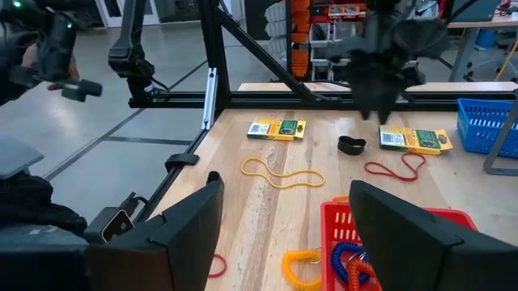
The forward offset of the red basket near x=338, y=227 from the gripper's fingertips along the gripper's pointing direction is 0.17 m.
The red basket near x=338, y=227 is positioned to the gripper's right.
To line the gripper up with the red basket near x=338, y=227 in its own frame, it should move 0.08 m to the right and 0.15 m down.
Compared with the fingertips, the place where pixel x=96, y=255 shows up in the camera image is lower.
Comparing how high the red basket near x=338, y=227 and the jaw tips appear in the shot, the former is lower.
